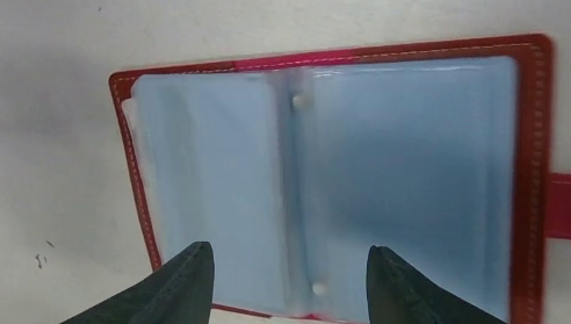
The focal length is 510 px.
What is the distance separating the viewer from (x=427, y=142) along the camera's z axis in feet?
0.520

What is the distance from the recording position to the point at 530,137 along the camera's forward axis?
15.0cm

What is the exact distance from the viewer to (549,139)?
0.492 feet

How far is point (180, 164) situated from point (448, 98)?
10.3 centimetres

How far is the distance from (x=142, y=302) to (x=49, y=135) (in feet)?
0.545

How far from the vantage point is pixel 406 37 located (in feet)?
0.525

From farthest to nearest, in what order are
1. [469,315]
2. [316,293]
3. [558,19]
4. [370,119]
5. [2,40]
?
[2,40]
[316,293]
[370,119]
[558,19]
[469,315]

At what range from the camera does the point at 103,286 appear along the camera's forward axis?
251 mm

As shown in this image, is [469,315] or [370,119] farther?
[370,119]

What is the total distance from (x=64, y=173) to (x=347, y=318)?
14.6 centimetres

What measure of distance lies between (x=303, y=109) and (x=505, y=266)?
0.085 m

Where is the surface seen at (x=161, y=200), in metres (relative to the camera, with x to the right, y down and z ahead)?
(-0.051, 0.016, 0.211)

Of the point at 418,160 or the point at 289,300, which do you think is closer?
the point at 418,160

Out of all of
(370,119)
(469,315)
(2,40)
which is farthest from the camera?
(2,40)

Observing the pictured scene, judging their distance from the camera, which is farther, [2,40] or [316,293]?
[2,40]

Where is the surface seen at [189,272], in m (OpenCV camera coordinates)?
(-0.022, 0.025, 0.115)

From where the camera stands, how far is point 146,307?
0.303ft

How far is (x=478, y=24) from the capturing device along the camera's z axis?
15.0 cm

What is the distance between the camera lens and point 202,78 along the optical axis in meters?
0.185

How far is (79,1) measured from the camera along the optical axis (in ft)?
0.673

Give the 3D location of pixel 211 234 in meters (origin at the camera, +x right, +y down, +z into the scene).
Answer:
(-0.029, 0.029, 0.201)

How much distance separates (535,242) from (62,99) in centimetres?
19.7

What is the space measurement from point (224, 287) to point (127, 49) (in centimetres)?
10.3
